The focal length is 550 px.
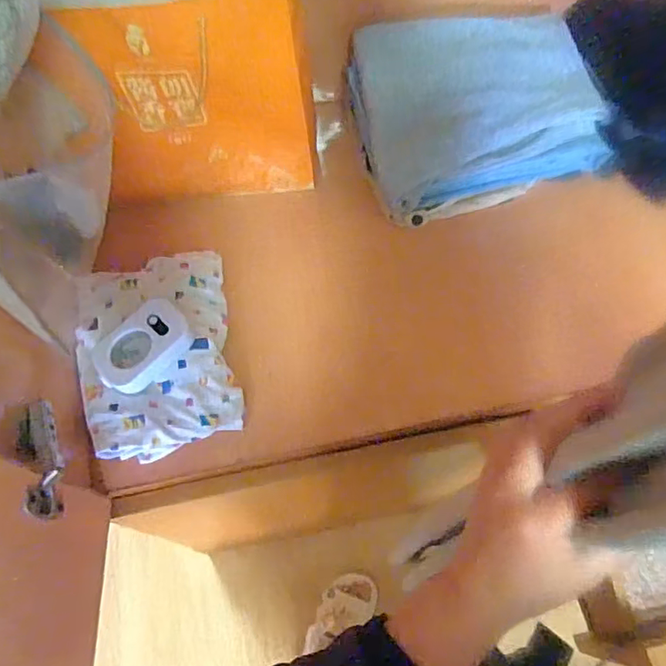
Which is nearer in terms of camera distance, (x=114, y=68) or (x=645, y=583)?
(x=114, y=68)

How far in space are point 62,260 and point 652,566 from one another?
0.867m

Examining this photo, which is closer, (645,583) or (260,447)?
(260,447)

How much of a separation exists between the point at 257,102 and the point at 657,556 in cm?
82.8

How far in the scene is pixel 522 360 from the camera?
0.664m

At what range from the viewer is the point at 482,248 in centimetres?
73.0

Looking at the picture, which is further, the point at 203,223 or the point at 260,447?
the point at 203,223

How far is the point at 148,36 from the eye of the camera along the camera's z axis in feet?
1.930

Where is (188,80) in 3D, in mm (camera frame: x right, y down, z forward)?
(-163, -287, 640)

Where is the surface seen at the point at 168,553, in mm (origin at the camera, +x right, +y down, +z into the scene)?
(-348, 468, 1192)

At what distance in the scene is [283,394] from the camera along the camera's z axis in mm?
681

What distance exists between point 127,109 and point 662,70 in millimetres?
717

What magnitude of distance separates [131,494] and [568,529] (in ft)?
1.734

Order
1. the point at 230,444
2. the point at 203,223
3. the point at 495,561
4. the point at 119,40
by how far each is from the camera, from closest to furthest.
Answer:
the point at 495,561
the point at 119,40
the point at 230,444
the point at 203,223

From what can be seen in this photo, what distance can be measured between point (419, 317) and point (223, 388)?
10.11 inches

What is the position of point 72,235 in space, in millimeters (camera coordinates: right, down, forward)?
(-283, -106, 618)

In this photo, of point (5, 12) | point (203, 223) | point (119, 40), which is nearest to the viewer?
point (5, 12)

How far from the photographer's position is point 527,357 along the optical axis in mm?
665

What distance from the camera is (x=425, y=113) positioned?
694 mm

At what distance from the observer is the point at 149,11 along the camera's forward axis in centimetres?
56.5

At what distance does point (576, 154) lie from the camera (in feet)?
2.404

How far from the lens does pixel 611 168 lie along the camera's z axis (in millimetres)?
747

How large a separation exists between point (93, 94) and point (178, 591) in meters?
0.970
